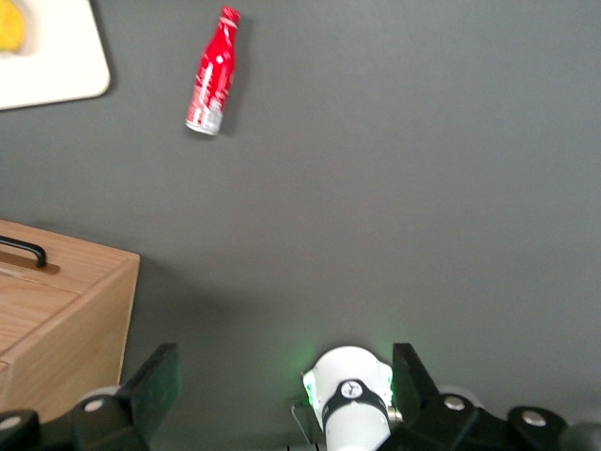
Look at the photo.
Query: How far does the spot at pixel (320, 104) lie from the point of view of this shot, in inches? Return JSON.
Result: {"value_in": 23.9}
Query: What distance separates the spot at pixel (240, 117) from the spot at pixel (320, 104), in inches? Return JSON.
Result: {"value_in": 5.4}
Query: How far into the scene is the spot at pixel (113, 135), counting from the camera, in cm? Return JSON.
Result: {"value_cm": 60.8}
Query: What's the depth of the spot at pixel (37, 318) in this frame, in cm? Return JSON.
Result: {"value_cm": 46.1}
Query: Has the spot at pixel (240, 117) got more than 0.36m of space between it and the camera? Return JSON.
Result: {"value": true}
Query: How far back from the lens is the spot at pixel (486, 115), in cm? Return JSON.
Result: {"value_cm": 62.2}
